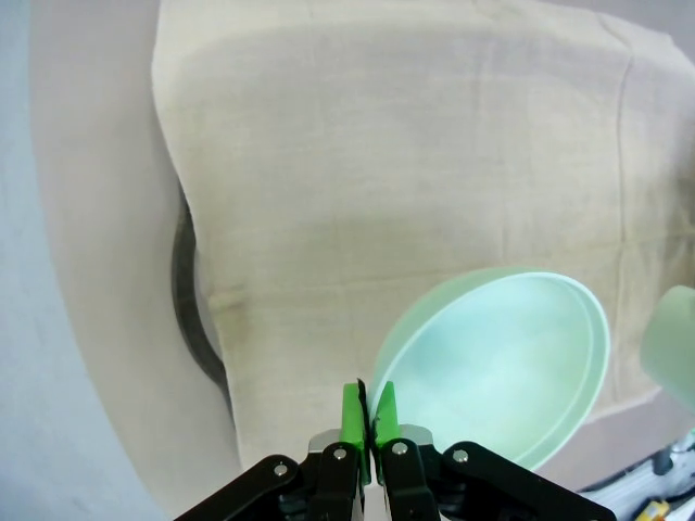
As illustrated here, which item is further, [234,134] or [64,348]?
[64,348]

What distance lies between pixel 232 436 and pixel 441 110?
0.268m

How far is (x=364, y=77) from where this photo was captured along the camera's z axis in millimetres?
204

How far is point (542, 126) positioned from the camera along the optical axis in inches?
8.69

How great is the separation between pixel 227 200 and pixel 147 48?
0.108 metres

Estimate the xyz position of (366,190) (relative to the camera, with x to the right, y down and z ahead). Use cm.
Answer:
(1.1, -4.4, 22.3)

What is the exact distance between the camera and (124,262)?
0.225m

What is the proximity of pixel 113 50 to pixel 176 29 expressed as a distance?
0.043 metres

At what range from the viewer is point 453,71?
8.12 inches

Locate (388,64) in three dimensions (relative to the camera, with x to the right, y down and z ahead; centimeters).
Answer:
(2.3, -11.3, 20.1)

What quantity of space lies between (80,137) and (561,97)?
310 millimetres

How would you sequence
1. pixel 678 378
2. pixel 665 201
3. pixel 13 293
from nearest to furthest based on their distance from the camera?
pixel 678 378, pixel 13 293, pixel 665 201

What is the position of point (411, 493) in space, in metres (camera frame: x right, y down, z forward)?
(0.015, 0.052, 0.080)

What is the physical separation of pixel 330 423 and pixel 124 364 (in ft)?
0.511

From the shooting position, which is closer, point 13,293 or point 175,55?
point 175,55

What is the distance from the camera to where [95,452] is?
0.269 meters

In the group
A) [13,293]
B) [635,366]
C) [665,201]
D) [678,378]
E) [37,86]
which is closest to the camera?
[678,378]

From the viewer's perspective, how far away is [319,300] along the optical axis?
0.791 ft

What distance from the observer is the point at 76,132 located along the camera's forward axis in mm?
197

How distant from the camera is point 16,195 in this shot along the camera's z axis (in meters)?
0.202

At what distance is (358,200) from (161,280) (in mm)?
133

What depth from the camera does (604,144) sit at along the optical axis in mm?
227

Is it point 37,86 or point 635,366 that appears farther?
point 635,366
